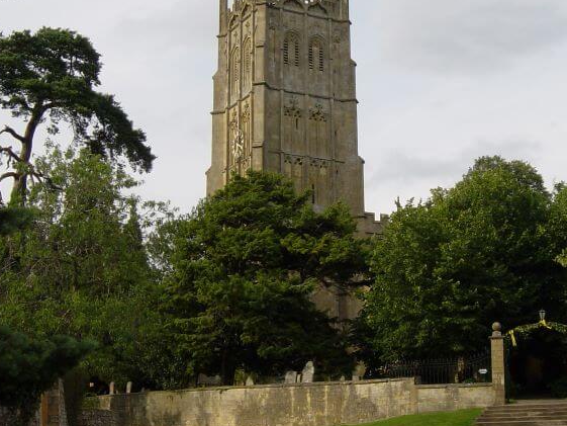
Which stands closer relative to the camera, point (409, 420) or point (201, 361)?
point (409, 420)

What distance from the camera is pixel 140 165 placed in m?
41.8

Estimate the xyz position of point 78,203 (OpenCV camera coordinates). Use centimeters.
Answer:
(-725, -33, 3363)

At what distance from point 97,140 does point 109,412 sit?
1437 cm

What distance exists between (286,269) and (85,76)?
12.0 m

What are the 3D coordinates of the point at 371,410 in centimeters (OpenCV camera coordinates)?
(306, 684, 3278)

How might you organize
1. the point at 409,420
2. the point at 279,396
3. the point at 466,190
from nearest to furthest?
1. the point at 409,420
2. the point at 279,396
3. the point at 466,190

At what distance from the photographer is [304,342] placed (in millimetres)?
39432

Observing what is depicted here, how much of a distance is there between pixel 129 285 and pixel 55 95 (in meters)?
9.04

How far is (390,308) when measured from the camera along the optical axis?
38.1 metres

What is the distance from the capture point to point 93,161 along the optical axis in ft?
113

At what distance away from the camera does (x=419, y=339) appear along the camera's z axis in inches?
1433

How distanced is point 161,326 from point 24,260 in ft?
33.4

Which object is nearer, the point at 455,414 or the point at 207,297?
the point at 455,414

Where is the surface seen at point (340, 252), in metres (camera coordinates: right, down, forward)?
(2.48, 1.73, 41.22)

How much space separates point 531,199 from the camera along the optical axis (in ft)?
138

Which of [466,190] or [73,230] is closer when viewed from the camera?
[73,230]

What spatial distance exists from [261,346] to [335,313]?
33858mm

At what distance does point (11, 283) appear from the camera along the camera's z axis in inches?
1213

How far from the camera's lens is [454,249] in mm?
37084

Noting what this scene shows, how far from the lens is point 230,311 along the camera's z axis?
3943 centimetres

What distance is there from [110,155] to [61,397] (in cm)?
1913

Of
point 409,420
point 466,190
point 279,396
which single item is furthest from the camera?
point 466,190
